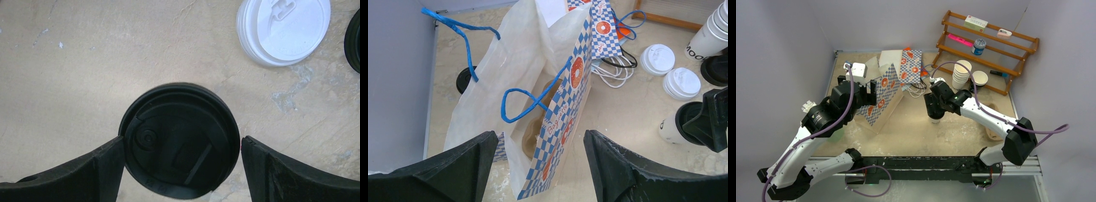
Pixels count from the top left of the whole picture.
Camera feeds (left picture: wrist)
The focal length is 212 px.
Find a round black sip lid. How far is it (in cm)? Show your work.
Pixel: (179, 139)
Endpoints: (167, 83), (193, 199)
Size in pixels = sqrt((193 - 167)^2 + (199 - 83)^2) = 119 px
Actual size ≈ 8.2 cm
Distance from the camera = focal length * actual size / size in pixels = 212 * 8.2 / 119 = 14.6 cm
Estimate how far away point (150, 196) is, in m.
0.301
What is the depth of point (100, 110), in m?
0.264
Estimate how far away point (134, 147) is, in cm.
14.2
